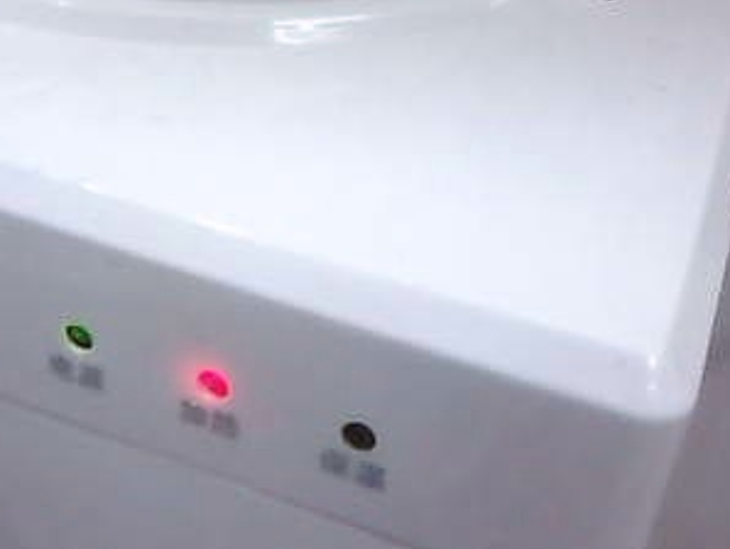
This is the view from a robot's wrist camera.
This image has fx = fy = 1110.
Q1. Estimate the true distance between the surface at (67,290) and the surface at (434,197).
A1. 6.0cm

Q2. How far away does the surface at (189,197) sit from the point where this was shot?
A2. 17.1cm

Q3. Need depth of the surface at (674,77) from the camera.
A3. 21.8cm

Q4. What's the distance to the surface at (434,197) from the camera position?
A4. 17.9cm

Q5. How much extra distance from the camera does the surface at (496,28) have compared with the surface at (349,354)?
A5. 6.7cm

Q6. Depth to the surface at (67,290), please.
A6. 17.3cm

